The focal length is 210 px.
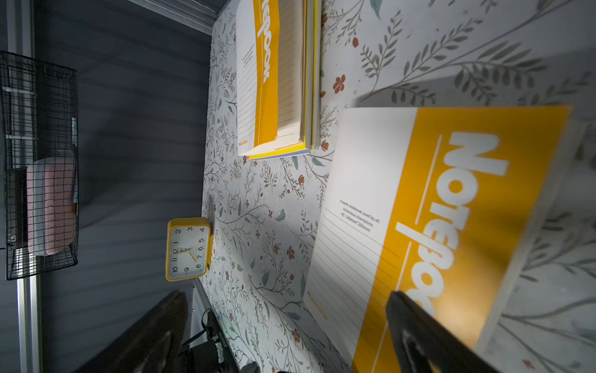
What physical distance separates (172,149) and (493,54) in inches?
26.84

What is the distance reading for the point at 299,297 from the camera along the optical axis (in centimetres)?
26.6

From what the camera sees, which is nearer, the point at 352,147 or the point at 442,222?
the point at 442,222

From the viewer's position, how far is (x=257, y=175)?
0.363 m

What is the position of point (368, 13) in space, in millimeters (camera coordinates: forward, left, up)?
(195, -75, 148)

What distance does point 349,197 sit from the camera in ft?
0.623

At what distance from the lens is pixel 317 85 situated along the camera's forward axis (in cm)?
23.8

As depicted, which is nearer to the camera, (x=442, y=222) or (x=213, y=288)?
(x=442, y=222)

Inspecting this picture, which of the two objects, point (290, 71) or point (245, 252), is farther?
point (245, 252)

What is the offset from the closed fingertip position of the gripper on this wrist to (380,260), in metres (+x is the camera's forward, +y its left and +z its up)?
(0.073, -0.073, -0.008)

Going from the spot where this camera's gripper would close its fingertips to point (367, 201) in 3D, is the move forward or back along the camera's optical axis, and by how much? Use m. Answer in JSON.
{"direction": "forward", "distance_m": 0.081}

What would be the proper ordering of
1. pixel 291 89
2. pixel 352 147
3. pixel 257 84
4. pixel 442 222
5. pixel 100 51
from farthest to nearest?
1. pixel 100 51
2. pixel 257 84
3. pixel 291 89
4. pixel 352 147
5. pixel 442 222

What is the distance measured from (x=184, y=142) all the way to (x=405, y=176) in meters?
0.637

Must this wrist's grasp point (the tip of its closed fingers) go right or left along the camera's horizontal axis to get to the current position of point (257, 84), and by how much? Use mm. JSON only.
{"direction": "left", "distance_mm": 40}

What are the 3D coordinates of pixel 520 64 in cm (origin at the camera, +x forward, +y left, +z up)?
(11.7, -13.1, 6.2)

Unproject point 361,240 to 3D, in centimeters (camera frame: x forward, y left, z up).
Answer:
(18.2, -6.3, -4.7)

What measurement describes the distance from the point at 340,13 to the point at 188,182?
1.969 ft

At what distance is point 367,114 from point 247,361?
43.0 centimetres

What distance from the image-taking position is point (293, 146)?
0.246m

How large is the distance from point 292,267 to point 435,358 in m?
0.222

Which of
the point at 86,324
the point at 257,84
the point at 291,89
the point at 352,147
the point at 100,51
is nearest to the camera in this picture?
the point at 352,147

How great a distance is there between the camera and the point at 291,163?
0.933 ft

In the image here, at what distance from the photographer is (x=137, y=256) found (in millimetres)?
619

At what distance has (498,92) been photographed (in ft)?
0.405

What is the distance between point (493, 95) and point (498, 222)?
7.1 centimetres

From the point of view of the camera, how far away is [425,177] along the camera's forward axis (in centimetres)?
14.3

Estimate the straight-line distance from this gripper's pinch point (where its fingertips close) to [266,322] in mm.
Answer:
281
